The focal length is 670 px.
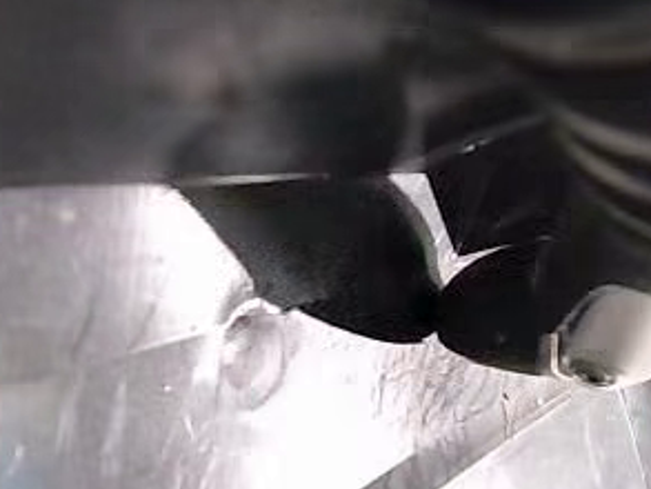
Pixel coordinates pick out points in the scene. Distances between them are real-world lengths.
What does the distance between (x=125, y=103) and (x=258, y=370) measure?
4.8cm

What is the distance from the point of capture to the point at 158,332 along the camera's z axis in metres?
0.09

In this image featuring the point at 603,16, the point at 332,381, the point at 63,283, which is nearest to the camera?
the point at 603,16

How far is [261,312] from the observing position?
10.2cm

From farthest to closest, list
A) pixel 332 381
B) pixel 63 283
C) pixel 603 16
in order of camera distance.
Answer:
pixel 332 381
pixel 63 283
pixel 603 16

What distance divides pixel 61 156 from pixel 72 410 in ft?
0.10

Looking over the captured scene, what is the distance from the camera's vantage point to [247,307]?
10.0 cm

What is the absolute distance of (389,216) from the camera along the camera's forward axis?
0.392 ft

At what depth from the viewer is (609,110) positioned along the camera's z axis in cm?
6.5

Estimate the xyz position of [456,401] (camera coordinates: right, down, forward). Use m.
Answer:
(0.026, 0.031, 0.134)

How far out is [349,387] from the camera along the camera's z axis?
4.42 inches

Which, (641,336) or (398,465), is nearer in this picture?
(641,336)

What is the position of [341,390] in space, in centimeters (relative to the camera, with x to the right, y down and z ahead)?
(0.3, 2.4, 11.1)

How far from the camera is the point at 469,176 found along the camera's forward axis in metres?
0.11

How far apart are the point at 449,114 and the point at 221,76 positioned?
0.121 ft

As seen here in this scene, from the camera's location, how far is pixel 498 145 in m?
0.11

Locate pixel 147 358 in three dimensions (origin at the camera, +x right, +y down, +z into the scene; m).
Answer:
(-0.024, 0.015, 0.088)

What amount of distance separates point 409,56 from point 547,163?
0.119 ft

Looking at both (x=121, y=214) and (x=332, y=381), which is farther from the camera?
(x=332, y=381)

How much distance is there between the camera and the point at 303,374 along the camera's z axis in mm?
106

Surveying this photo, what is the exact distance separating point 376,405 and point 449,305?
0.83 inches

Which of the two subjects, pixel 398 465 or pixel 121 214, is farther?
pixel 398 465
